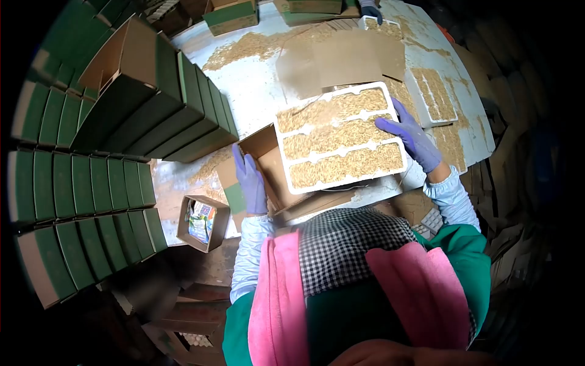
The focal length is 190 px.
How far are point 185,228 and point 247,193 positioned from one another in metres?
0.395

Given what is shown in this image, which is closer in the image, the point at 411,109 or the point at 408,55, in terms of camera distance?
the point at 411,109

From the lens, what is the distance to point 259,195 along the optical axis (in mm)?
404

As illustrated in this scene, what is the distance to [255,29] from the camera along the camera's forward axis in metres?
0.738

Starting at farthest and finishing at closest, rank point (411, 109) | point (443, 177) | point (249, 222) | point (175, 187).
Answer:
1. point (175, 187)
2. point (411, 109)
3. point (249, 222)
4. point (443, 177)

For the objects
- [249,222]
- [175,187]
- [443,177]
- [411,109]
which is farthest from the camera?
[175,187]

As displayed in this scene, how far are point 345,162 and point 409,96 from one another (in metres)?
0.542

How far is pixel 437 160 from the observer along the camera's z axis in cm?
27.2

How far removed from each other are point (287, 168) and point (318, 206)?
1.002 ft

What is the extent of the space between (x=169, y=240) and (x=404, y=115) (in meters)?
0.967

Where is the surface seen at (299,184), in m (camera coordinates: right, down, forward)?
(0.011, 0.013, 0.376)

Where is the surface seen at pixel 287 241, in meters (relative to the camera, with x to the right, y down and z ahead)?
(-0.011, 0.117, 0.328)

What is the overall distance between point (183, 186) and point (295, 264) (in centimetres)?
63.7

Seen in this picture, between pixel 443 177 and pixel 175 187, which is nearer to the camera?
pixel 443 177

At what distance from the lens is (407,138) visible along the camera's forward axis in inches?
11.36

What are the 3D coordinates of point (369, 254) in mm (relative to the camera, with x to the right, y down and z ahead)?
(103, 105, 224)

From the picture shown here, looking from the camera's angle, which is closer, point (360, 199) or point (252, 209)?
point (252, 209)

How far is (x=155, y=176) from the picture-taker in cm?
70.8

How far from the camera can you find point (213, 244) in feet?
1.887

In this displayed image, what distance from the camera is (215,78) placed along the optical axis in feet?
2.351

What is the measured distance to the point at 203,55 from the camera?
28.94 inches

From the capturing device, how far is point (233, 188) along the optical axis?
2.080 feet

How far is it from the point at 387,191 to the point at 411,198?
3.485 ft
